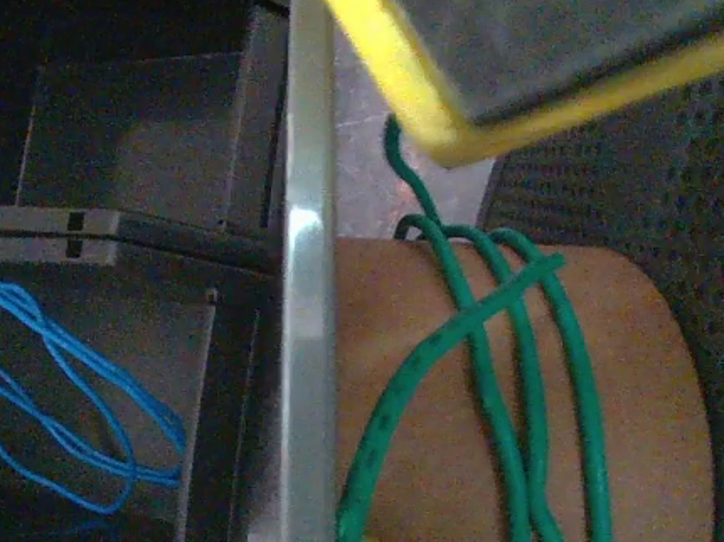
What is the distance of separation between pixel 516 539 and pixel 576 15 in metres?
0.08

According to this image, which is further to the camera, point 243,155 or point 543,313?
point 243,155

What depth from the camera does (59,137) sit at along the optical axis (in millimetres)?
344

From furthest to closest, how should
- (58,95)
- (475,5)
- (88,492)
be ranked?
(58,95)
(88,492)
(475,5)

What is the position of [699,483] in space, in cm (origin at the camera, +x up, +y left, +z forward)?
(-3.4, -5.4, 10.7)

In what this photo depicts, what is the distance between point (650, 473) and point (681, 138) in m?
0.06

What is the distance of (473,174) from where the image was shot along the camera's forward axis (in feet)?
0.91

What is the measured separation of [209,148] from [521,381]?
0.797 feet

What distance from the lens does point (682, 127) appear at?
4.90 inches

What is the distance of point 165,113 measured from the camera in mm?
326

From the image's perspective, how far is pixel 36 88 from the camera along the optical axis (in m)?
0.35

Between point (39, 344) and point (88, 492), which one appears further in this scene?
point (39, 344)

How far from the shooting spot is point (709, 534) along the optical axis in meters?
0.11

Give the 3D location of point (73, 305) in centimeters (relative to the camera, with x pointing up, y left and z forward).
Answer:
(-1.7, 14.3, 31.8)

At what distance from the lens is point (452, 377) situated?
101 millimetres

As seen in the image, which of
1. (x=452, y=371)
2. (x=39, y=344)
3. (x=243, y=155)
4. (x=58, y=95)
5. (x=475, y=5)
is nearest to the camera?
(x=475, y=5)

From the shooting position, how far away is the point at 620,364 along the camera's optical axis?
4.39 inches

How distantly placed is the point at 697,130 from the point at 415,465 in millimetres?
77

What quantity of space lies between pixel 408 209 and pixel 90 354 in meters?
0.14

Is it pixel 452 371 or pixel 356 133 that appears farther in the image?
pixel 356 133

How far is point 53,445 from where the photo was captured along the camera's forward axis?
0.30m

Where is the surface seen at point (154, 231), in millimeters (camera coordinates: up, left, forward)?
(14, 74, 232)

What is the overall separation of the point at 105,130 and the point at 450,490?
0.30 metres
